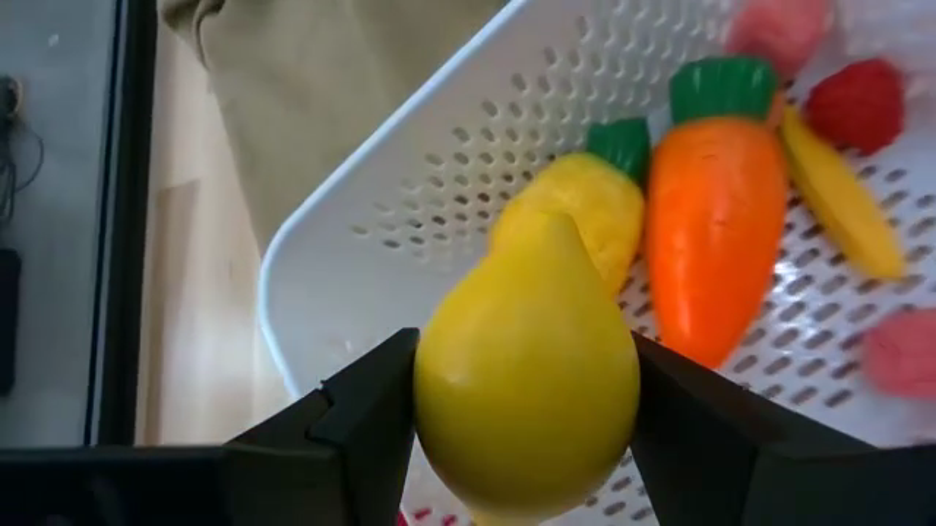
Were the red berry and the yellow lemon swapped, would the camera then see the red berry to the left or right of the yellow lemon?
Left
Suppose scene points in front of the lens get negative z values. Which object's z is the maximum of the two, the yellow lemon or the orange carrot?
The yellow lemon
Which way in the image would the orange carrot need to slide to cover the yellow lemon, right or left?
Left
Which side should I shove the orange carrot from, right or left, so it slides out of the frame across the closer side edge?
Left
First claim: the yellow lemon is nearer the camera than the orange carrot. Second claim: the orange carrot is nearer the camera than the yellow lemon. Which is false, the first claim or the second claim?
The second claim
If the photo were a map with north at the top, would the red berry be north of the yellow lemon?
Yes
